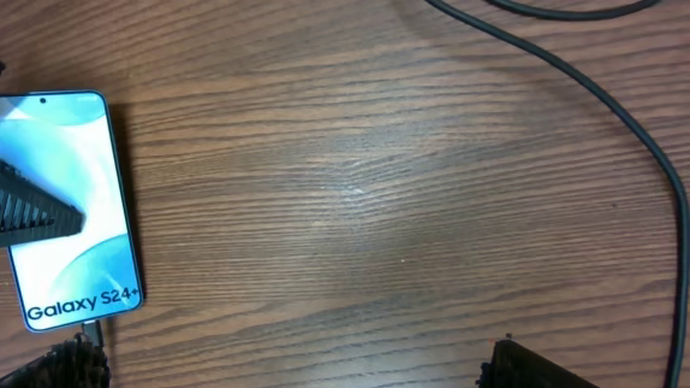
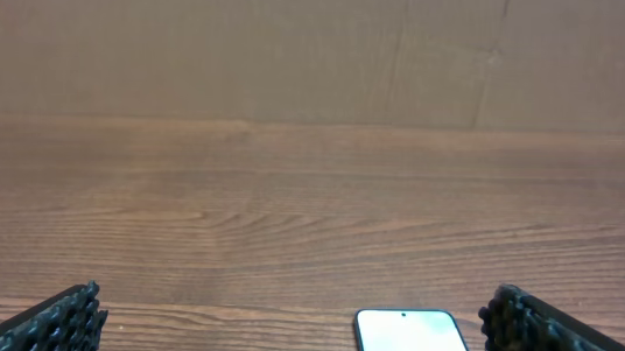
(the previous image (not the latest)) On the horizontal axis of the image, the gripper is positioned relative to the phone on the right.
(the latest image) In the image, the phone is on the right.
